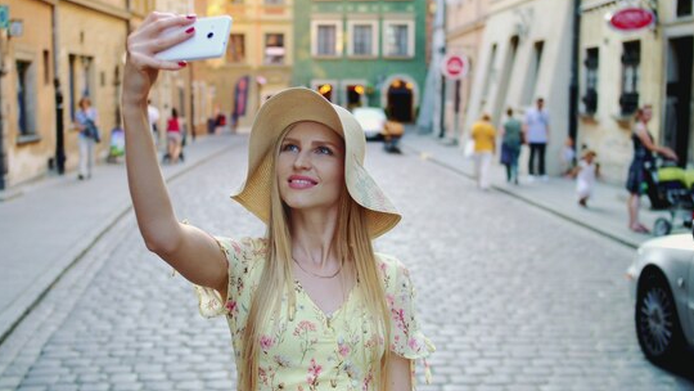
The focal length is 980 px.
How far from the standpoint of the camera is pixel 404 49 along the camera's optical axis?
5674cm

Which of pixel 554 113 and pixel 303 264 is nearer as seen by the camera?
pixel 303 264

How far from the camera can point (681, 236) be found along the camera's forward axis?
7351 mm

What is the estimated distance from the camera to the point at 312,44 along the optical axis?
5646 cm

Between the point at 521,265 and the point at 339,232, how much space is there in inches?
347

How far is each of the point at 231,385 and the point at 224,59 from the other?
5198 cm

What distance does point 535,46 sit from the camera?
28.1 meters

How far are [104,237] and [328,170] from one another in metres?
11.2

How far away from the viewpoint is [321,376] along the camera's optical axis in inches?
104

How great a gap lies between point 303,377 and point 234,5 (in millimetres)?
55572

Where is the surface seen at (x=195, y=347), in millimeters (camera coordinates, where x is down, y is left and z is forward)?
(1174, 1164, 7550)

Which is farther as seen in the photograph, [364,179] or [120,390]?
[120,390]

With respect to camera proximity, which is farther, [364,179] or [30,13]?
[30,13]

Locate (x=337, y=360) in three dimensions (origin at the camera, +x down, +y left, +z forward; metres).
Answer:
(0.45, 0.03, 2.65)

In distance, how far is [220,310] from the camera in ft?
9.30

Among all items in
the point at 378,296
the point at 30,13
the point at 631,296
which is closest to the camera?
the point at 378,296

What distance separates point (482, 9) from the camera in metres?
36.9

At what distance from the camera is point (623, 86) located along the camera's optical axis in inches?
825

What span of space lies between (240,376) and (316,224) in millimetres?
491

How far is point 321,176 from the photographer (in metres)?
2.81

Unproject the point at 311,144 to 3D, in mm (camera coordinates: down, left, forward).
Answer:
(-146, 102, 2835)

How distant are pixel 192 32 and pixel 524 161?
2435 centimetres

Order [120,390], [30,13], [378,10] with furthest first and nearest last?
1. [378,10]
2. [30,13]
3. [120,390]
